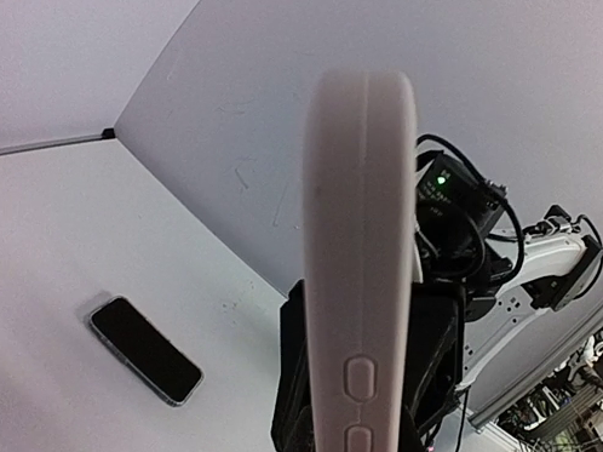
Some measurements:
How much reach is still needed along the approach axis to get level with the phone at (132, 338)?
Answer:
0.259 meters.
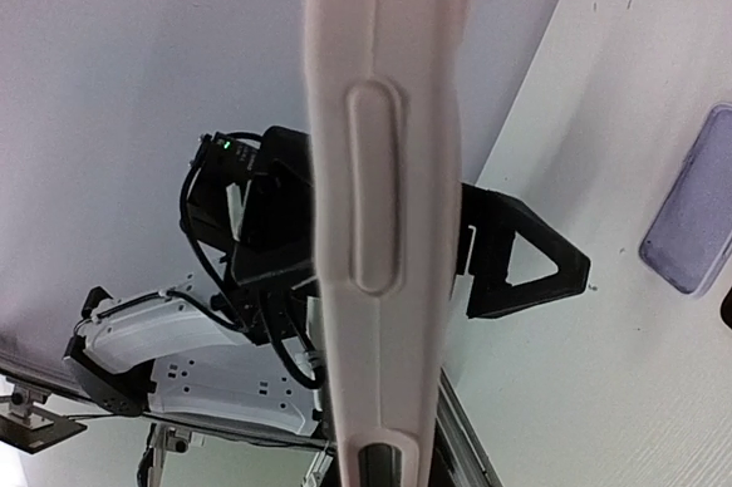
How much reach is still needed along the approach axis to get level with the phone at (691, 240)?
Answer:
0.188 meters.
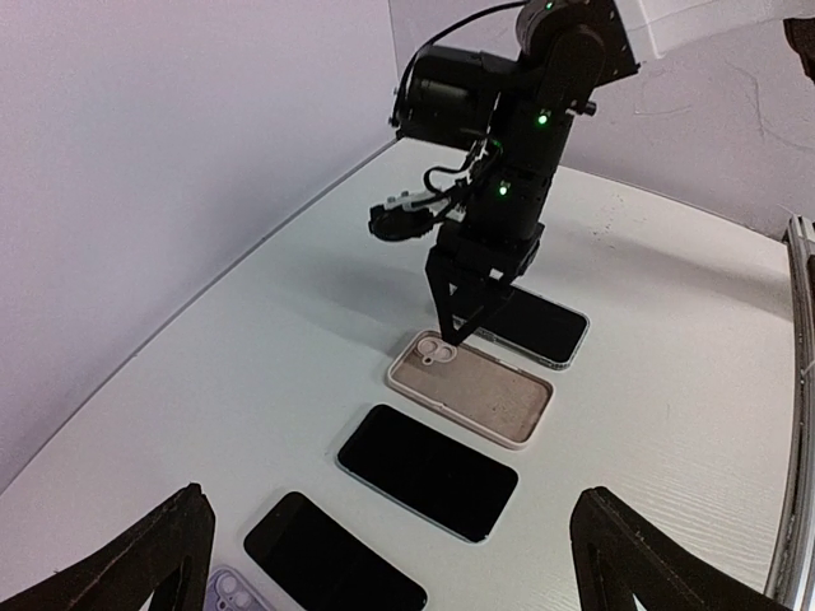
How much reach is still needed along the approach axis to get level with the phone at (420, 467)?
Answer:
0.188 meters.
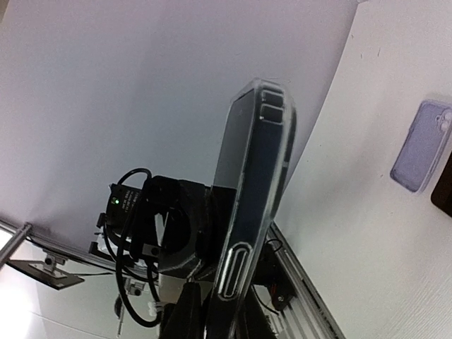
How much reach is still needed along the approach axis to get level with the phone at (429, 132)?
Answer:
0.213 meters.
